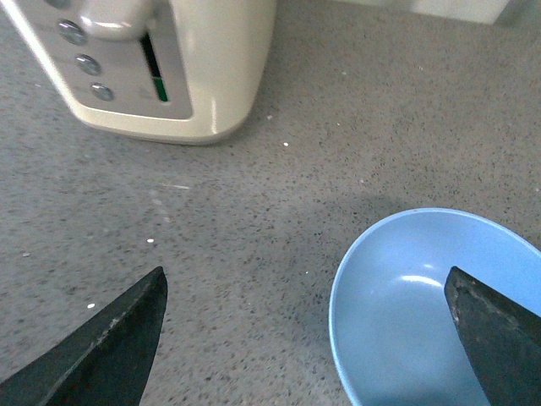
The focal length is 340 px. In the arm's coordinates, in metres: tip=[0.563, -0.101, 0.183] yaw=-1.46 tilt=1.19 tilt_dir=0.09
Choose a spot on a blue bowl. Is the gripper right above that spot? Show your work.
Blue bowl: pixel (399, 354)
Where the gripper would land: (270, 373)
Gap right in the image ≈ 0.078 m
Gap up in the image ≈ 0.009 m
Image right, in the arm's axes = (cos(yaw), sin(yaw)) = (cos(-1.46), sin(-1.46)) = (0.111, -0.994)
Image up, in the arm's axes = (-sin(yaw), cos(yaw)) = (0.994, 0.111)
Move = gap right * image right + gap up * image up = 0.078 * (0.111, -0.994) + 0.009 * (0.994, 0.111) = (0.018, -0.077) m
Target = tip + move = (0.563, -0.101) + (0.018, -0.077) = (0.581, -0.178) m
Length of the move = sqrt(0.018^2 + (-0.077)^2) = 0.079 m
Lined up (within 0.02 m)? 0.079 >= 0.02, so no
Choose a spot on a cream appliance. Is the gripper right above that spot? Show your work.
Cream appliance: pixel (167, 71)
Where the gripper would land: (270, 373)
Gap right in the image ≈ -0.068 m
Gap up in the image ≈ 0.137 m
Image right, in the arm's axes = (cos(yaw), sin(yaw)) = (cos(-1.46), sin(-1.46)) = (0.111, -0.994)
Image up, in the arm's axes = (-sin(yaw), cos(yaw)) = (0.994, 0.111)
Move = gap right * image right + gap up * image up = -0.068 * (0.111, -0.994) + 0.137 * (0.994, 0.111) = (0.129, 0.083) m
Target = tip + move = (0.563, -0.101) + (0.129, 0.083) = (0.692, -0.018) m
Length of the move = sqrt(0.129^2 + 0.083^2) = 0.153 m
Lined up (within 0.02 m)? 0.153 >= 0.02, so no
